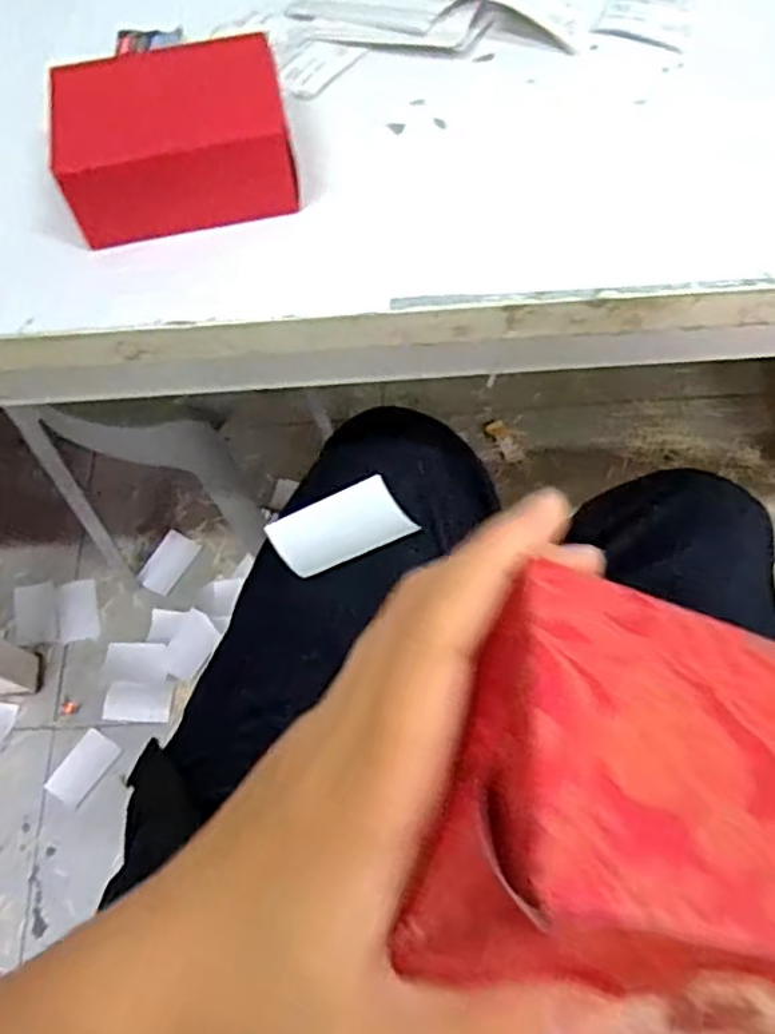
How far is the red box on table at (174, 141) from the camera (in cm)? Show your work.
Opposite edges: (49, 167), (287, 121)
True size ≈ 11.8 cm
Size in the image = √((287 − 49)² + (167 − 121)²) = 242 px
Focal length ≈ 760 px
Depth = focal length × true size ÷ size in the image = 760 × 11.8 ÷ 242 = 37.1 cm
